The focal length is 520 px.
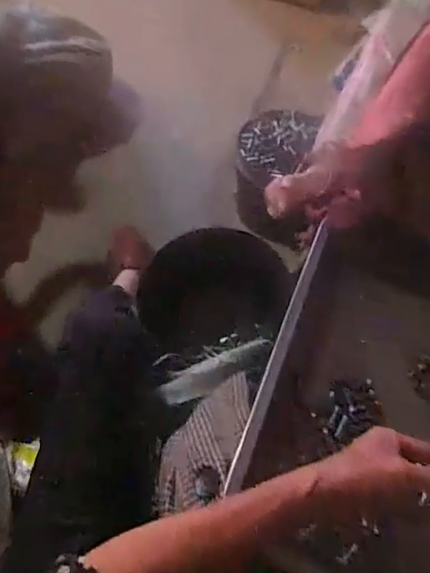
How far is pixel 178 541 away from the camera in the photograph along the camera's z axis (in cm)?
42.3

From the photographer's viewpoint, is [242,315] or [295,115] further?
[295,115]

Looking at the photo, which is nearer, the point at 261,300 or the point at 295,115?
the point at 261,300

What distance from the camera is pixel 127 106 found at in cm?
132.2

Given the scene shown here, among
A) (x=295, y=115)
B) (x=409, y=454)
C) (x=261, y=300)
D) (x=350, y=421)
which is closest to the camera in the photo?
(x=409, y=454)

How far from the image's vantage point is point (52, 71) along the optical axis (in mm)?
1129

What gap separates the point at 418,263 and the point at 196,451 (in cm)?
35.7

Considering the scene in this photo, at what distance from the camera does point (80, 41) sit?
1123mm

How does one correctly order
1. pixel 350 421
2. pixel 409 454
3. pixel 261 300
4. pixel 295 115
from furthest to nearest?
pixel 295 115 > pixel 261 300 > pixel 350 421 > pixel 409 454

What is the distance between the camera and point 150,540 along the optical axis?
41.9cm

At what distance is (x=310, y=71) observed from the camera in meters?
1.494

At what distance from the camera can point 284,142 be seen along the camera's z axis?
1.015 metres

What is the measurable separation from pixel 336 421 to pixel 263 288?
1.017 ft

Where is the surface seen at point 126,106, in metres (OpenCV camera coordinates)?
(-0.239, -0.486, 1.322)

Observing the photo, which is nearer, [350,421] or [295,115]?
[350,421]

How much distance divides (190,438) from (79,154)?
0.938 meters

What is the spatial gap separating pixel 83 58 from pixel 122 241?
466 mm

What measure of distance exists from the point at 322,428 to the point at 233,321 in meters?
0.310

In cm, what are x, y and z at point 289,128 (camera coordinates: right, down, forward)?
(14.8, -32.5, 103.6)

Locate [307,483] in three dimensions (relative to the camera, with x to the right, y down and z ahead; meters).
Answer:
(0.072, 0.154, 0.460)

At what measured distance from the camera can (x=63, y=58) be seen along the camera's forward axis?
1.123 metres

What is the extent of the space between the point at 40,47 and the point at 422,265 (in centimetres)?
92.8

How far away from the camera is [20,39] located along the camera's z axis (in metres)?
1.046
